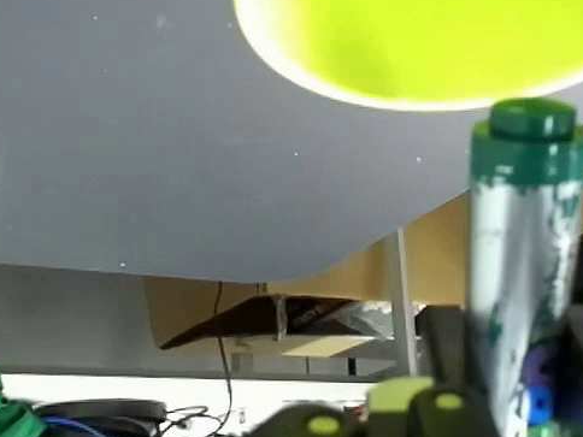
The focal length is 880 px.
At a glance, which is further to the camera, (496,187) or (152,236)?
(152,236)

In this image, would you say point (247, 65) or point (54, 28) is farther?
point (247, 65)

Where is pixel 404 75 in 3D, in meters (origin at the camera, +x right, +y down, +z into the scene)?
(0.025, -0.031, 0.193)

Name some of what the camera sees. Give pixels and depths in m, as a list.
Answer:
- marker (524, 238): 0.141 m

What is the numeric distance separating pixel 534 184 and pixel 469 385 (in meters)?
0.03

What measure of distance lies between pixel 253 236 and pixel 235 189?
9.0 centimetres

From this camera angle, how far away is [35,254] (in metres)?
0.61

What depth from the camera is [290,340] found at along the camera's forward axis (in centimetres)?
222.2

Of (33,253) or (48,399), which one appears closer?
(33,253)

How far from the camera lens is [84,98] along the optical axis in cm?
39.8

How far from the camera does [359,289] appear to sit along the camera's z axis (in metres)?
1.85

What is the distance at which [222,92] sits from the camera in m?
0.40

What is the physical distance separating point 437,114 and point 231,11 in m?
0.13

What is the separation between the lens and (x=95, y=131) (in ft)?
1.41

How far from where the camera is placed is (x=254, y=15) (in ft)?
0.52

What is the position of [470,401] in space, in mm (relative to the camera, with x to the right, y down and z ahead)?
(26, 26, 125)

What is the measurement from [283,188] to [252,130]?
0.273 feet

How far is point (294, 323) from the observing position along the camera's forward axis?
2.22 m
